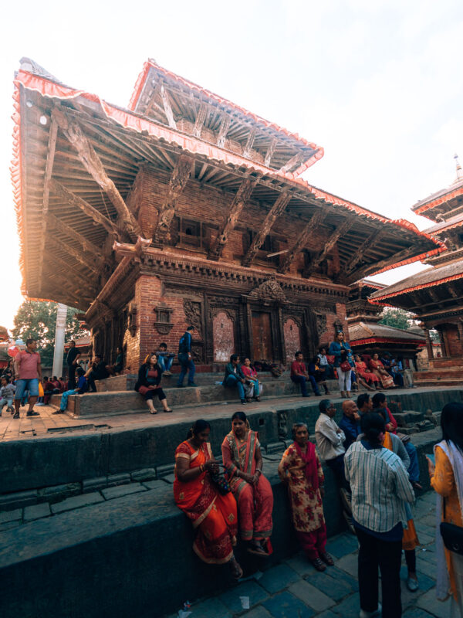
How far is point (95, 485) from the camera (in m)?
3.58
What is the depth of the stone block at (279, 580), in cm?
296.3
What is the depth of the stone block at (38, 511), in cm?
310.5
